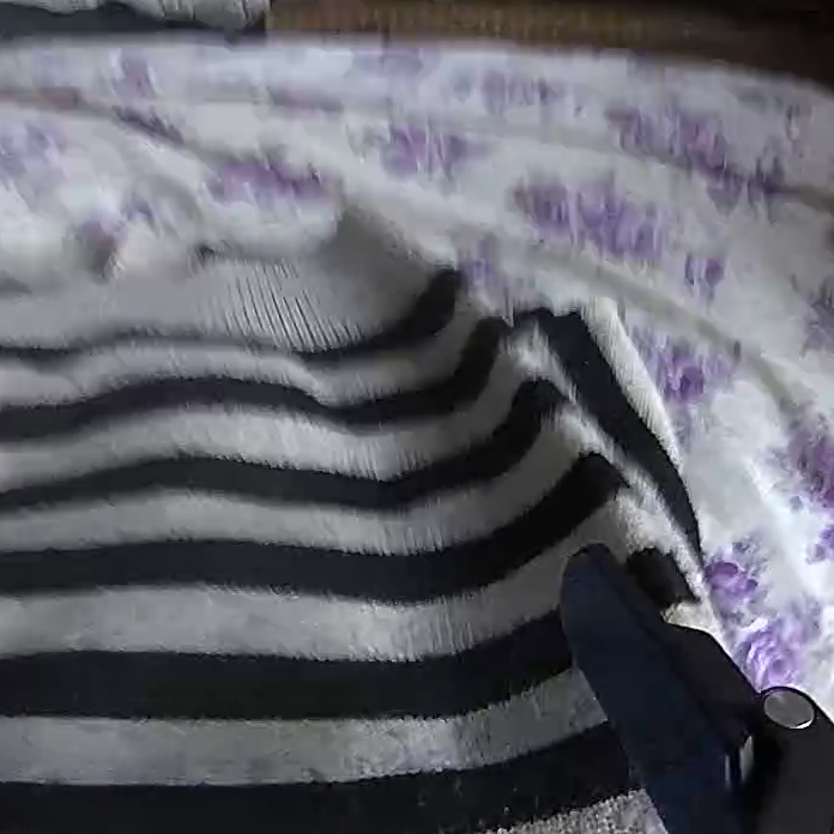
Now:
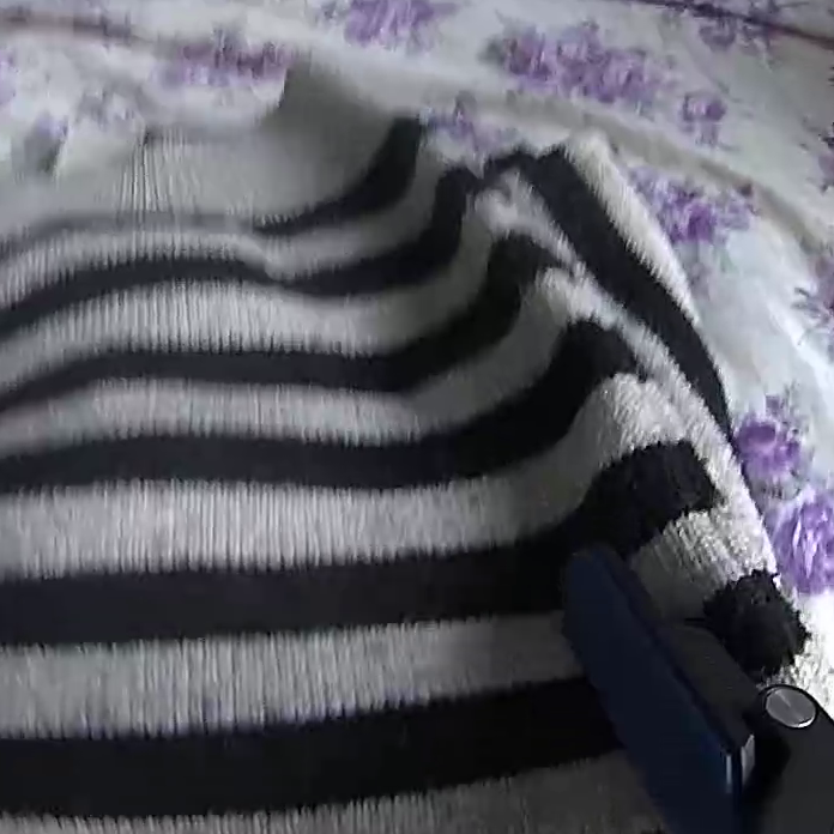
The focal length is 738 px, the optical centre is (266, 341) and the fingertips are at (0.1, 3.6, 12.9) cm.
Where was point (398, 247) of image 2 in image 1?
[431, 381]
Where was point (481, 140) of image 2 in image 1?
[507, 291]
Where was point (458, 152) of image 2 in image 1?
[494, 304]
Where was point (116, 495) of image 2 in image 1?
[180, 587]
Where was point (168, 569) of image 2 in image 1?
[230, 655]
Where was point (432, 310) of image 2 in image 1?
[457, 439]
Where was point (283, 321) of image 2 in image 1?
[326, 443]
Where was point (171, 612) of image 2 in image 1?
[233, 691]
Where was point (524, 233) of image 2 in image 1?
[545, 377]
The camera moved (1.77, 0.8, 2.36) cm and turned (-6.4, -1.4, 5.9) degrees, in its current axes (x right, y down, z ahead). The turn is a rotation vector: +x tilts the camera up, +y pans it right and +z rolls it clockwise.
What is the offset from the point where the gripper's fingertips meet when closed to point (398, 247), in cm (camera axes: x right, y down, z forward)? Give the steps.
In image 1: (431, 381)
Lens distortion: small
Corrected for the turn = (431, 381) rotated by (6.4, 1.4, -5.9) degrees = (449, 280)
Shift in x = 449 - 398 = 51 px
Pixels from centre = 449 - 266 = 183 px
Depth = (focal length * move right - pixels from centre * move ahead) / shift = (738 * 1.77 - 183 * 2.36) / 51 = (1306.26 - 431.88) / 51 = 874.38 / 51 = 17.1 cm
Right of the camera = (x - centre x) * depth / focal length = (398 - 266) * 17.1 / 738 = 3.1 cm
Down from the camera = (y - centre y) * depth / focal length = (247 - 341) * 17.1 / 738 = -2.2 cm
From the fingertips = (right, down, depth) - fingertips = (3.1, -2.2, 17.1) - (0.1, 3.6, 12.9) = (3.0, -5.8, 4.2) cm
Between the fingers? no
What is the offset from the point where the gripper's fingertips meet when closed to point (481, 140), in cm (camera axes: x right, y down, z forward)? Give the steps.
In image 1: (507, 291)
Lens distortion: too large to triangulate
Depth by eye ≈ 23.8 cm
Right of the camera ≈ 7.3 cm
Down from the camera ≈ -6.9 cm
From the fingertips = (right, down, depth) - fingertips = (7.3, -6.9, 23.8) - (0.1, 3.6, 12.9) = (7.2, -10.5, 10.9) cm
Between the fingers? no
